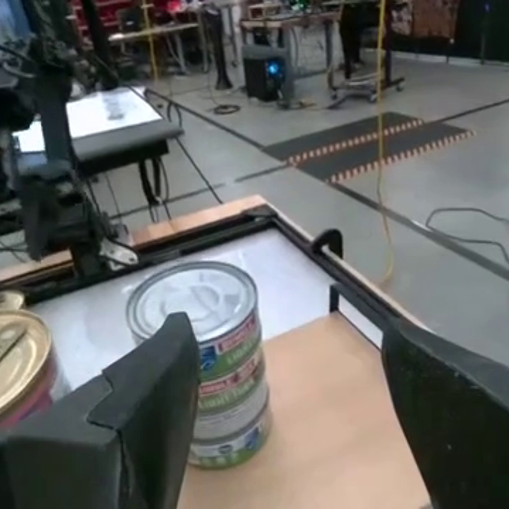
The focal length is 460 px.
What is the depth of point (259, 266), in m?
0.840
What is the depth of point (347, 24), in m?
5.020
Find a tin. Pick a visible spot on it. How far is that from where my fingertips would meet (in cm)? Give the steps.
Where the fingertips would meet: pixel (294, 335), depth: about 10.9 cm
Tin: pixel (205, 290), depth: about 30.3 cm
Ahead = object depth - fingertip depth = 30.3 - 10.9 = 19.4 cm
Right of the fingertips: about -4.0 cm
Down from the fingertips: about 0.4 cm
Straight-line distance = sqrt(ahead^2 + right^2 + down^2) = sqrt(19.4^2 + (-4.0)^2 + 0.4^2) = 19.8 cm
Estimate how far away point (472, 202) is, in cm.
276.7
